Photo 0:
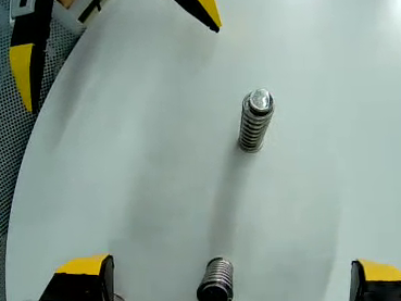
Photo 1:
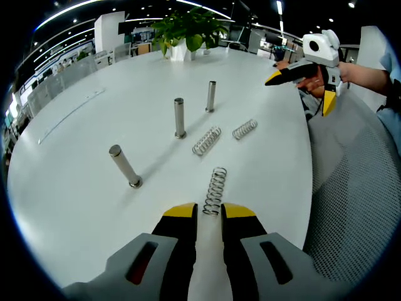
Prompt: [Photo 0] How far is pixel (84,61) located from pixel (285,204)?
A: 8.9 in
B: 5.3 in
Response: A: 8.9 in

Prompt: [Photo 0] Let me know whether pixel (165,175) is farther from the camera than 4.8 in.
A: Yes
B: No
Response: A: Yes

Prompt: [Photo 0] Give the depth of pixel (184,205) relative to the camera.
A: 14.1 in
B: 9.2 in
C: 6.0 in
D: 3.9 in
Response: C: 6.0 in

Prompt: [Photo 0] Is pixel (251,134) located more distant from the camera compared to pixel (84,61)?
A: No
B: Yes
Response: A: No

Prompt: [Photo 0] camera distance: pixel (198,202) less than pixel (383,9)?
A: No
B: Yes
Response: B: Yes

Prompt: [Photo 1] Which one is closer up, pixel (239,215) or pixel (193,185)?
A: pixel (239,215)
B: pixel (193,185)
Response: A: pixel (239,215)

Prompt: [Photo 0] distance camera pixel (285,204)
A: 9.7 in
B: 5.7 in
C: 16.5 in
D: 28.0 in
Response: B: 5.7 in

